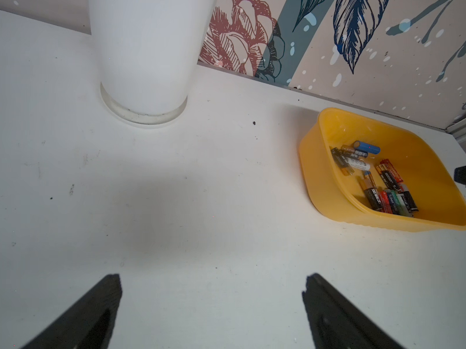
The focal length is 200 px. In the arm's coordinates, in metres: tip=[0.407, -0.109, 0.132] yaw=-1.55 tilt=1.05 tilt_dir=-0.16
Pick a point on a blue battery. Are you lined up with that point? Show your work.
Blue battery: pixel (361, 146)
Going straight down, the gripper lands at: (177, 291)
Error right in the image ≈ 0.300 m
Error up in the image ≈ 0.211 m
Image right, in the arm's axes = (cos(yaw), sin(yaw)) = (cos(-1.55), sin(-1.55)) = (0.021, -1.000)
Image up, in the arm's axes = (-sin(yaw), cos(yaw)) = (1.000, 0.021)
Move = error right × image right + error up × image up = 0.300 × (0.021, -1.000) + 0.211 × (1.000, 0.021) = (0.217, -0.296) m
Target = tip + move = (0.407, -0.109) + (0.217, -0.296) = (0.624, -0.405) m
Distance to move = √(0.217² + (-0.296)²) = 0.367 m
Lined up (within 0.02 m)? 0.367 ≥ 0.02, so no
